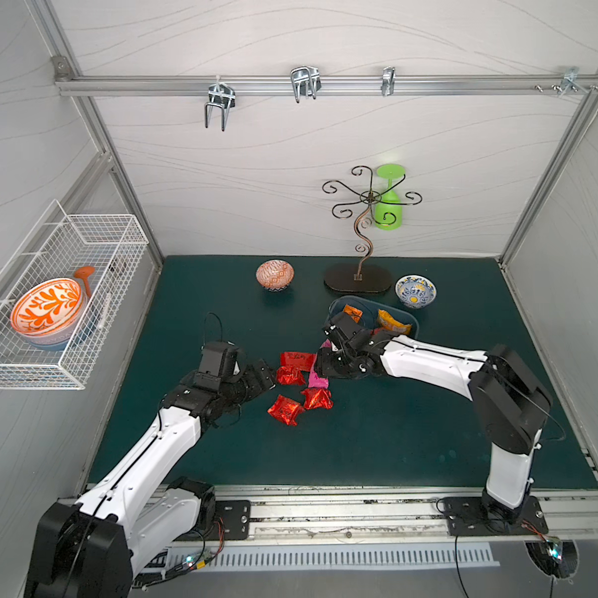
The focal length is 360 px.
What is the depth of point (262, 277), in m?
1.162
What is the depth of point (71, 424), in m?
0.827
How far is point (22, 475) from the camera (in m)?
0.679
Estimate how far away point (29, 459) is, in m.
0.698
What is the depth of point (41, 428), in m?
0.725
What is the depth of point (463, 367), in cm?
53.6
